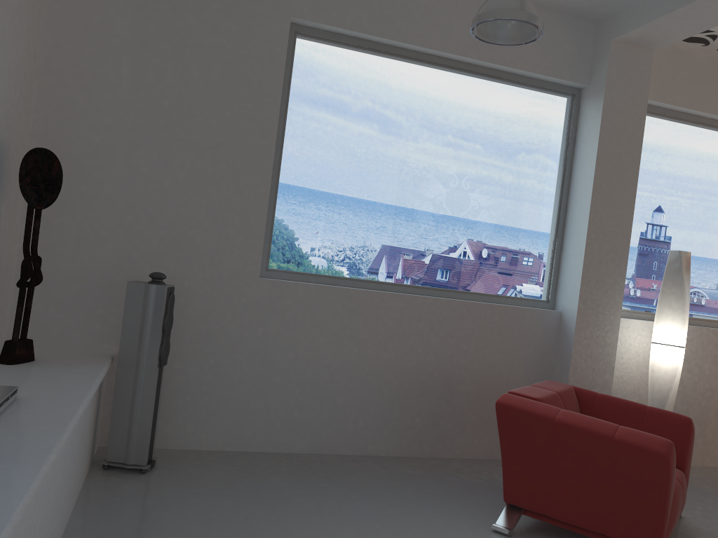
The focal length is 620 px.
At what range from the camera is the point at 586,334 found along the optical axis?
477 centimetres

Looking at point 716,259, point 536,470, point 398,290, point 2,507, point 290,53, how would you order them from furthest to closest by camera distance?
1. point 716,259
2. point 398,290
3. point 290,53
4. point 536,470
5. point 2,507

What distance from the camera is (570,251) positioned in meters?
4.91

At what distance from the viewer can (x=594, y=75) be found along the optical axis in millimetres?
4879

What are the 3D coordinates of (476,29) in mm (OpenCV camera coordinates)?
(636, -1297, 3369)

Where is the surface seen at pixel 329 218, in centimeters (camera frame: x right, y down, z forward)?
(-21, -36, 452)

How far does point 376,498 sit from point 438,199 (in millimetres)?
2218

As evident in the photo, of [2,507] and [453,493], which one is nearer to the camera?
[2,507]

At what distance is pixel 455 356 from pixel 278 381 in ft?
4.41

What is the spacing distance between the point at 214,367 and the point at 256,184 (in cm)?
127

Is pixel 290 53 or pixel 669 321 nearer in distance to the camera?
pixel 290 53

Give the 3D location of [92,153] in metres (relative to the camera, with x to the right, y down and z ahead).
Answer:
(-1.69, -0.74, 3.94)

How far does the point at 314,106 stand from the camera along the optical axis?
14.6ft

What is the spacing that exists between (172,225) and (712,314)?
15.2ft

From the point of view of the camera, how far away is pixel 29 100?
146 inches

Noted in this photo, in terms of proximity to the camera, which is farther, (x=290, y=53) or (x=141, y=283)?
(x=290, y=53)

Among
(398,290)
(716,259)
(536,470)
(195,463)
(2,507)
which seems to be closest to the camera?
(2,507)

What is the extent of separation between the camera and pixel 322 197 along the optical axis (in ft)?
14.7

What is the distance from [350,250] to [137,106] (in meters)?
1.73

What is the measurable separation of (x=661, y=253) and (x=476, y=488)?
8.87 feet

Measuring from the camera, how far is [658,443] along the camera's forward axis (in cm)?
312

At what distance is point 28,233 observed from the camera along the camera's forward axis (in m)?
3.22

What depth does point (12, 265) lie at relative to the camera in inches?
148
